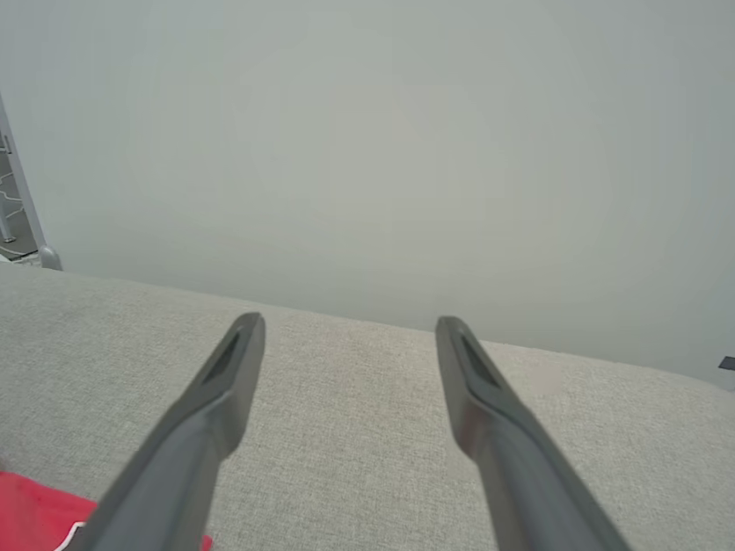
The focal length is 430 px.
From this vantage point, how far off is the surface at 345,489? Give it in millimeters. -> 262 mm.
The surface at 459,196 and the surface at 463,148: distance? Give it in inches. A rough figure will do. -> 2 in.
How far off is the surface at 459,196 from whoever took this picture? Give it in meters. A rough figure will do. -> 0.54 m.
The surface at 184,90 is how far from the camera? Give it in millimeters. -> 552 mm.
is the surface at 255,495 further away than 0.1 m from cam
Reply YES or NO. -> YES.
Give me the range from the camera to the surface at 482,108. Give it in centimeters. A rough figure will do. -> 49 cm.
